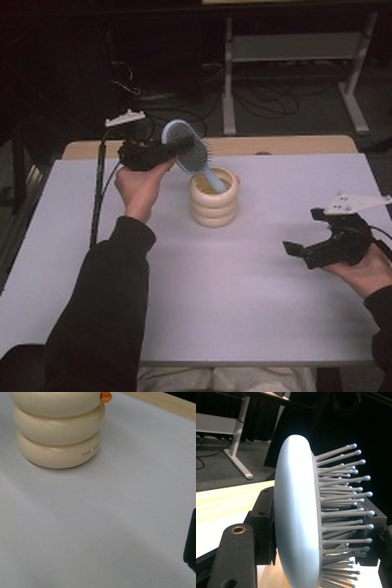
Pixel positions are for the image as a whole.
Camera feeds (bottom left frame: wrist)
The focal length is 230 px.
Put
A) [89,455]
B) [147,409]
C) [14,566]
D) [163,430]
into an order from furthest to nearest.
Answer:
[147,409], [163,430], [89,455], [14,566]

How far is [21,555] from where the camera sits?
188 mm

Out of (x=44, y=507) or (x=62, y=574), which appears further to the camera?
(x=44, y=507)

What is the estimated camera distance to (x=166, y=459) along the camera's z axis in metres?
0.299

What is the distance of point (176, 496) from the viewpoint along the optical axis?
0.846 feet

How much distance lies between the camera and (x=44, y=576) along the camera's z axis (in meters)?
0.179

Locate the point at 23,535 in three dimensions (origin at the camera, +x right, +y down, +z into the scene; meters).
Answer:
(-0.068, 0.041, 0.202)

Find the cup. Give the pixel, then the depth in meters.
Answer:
(60, 416), 0.218 meters

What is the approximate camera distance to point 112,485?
25.9 centimetres

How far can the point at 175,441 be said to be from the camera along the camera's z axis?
12.84 inches

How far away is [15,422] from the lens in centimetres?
23.8

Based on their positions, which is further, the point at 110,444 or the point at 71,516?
the point at 110,444

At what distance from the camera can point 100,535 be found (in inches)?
8.39

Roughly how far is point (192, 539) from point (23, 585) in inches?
5.29

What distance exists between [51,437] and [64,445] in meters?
0.018

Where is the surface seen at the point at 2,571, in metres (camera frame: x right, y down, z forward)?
(-0.077, 0.067, 0.177)

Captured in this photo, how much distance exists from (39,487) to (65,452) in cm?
4.7

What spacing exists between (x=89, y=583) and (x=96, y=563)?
0.018 meters
